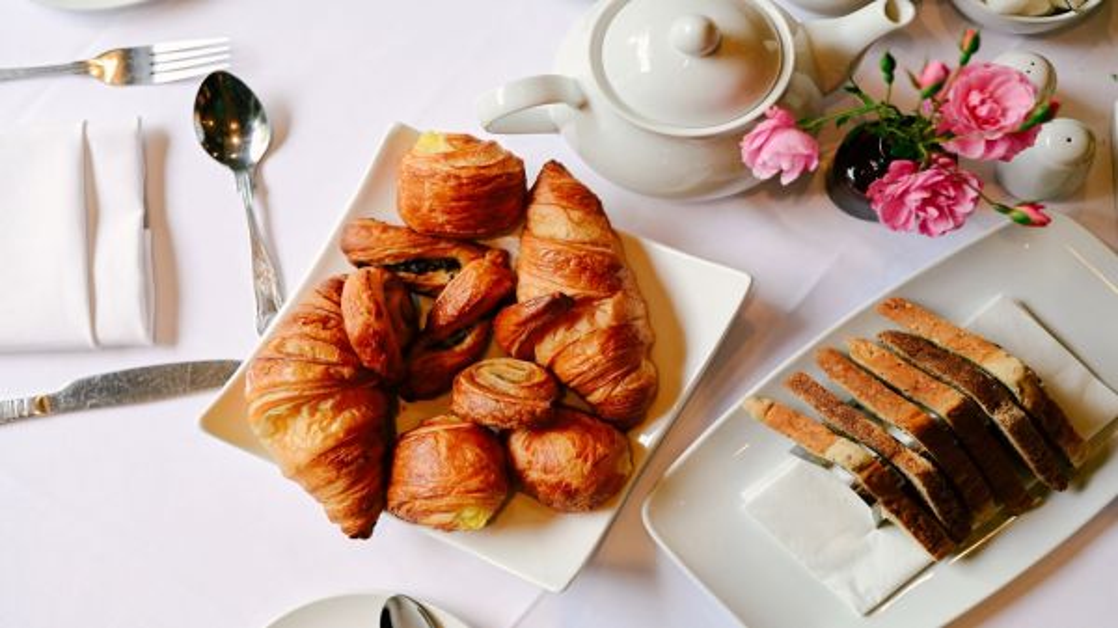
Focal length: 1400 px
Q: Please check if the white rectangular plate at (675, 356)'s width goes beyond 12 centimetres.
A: yep
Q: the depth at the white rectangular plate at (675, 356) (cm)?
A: 76.7 centimetres
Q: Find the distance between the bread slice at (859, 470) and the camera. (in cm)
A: 73.4 centimetres
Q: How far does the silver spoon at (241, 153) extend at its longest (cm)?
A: 15.5 centimetres
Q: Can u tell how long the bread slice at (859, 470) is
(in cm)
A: 13.3 centimetres
